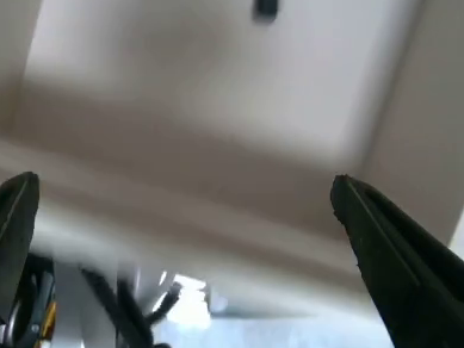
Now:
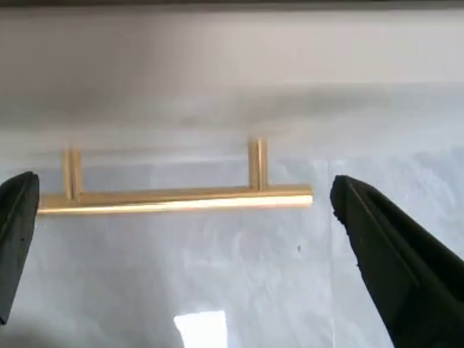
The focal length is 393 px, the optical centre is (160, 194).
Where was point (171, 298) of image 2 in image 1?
hidden
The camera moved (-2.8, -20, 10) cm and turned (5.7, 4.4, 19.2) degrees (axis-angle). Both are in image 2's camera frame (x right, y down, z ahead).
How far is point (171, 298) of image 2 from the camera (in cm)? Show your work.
Same point in image 1: hidden, so can't triangulate
Estimated depth ≈ 60.2 cm
